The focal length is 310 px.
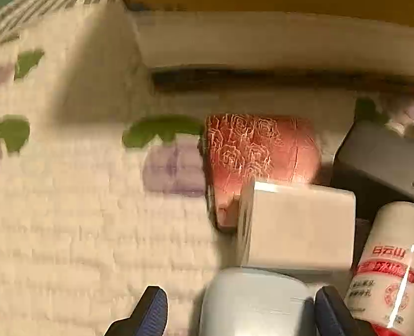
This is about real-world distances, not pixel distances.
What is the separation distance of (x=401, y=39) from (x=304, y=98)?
0.261 feet

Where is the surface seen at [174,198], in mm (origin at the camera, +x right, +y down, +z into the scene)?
(-17, 15, 154)

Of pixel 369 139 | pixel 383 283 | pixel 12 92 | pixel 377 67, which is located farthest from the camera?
pixel 12 92

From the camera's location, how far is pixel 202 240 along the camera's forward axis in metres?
0.14

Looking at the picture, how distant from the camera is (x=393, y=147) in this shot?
0.459ft

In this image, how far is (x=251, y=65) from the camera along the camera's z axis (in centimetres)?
17.8

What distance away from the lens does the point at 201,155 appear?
171mm

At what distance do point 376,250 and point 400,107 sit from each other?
5.21 inches

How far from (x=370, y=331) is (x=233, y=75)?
162mm

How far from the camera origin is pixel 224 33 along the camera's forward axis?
0.16 m

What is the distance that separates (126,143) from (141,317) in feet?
0.36

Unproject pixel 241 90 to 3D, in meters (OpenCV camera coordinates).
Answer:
(0.022, -0.053, 0.203)

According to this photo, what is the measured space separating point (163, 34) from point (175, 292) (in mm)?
134

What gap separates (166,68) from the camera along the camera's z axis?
184 millimetres

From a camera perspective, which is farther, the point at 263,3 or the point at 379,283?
the point at 263,3

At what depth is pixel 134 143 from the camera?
0.18m

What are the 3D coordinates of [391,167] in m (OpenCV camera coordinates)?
(0.091, -0.003, 0.133)

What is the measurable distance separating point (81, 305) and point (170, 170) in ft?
0.27

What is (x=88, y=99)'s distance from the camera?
199 mm

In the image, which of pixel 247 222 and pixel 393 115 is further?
pixel 393 115

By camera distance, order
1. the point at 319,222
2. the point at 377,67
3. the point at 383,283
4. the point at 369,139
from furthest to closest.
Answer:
1. the point at 377,67
2. the point at 369,139
3. the point at 319,222
4. the point at 383,283

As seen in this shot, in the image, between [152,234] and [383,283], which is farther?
[152,234]

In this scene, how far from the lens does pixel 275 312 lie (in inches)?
4.06
